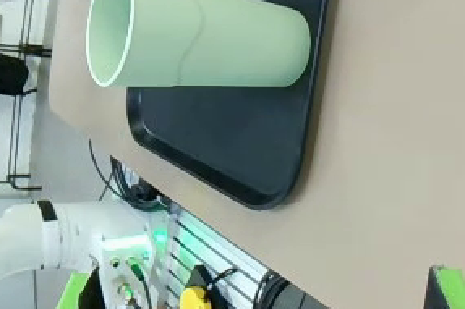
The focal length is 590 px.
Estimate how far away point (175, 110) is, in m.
0.646
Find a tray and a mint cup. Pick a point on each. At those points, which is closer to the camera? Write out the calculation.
Tray: at (238, 138), depth: about 54.5 cm
Mint cup: at (162, 29), depth: about 37.7 cm
Depths: 37.7 < 54.5
Closer: mint cup
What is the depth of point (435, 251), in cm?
35.9
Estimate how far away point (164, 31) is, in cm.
37.7
